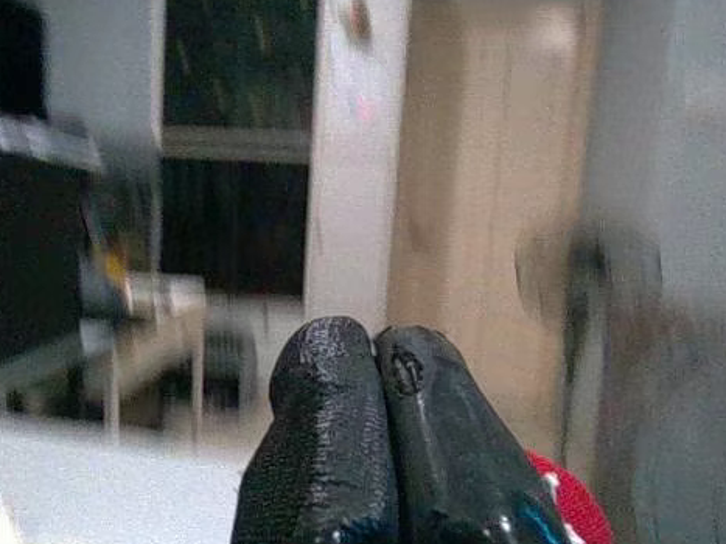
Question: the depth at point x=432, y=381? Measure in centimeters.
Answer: The depth is 8 centimeters.

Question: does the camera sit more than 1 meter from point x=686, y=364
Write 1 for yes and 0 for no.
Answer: 0

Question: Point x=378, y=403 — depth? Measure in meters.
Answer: Looks like 0.07 meters.

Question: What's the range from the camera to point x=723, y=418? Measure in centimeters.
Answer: 69 centimeters or so.

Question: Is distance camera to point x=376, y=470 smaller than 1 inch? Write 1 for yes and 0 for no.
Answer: 0

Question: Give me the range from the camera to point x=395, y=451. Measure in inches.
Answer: Approximately 3 inches.

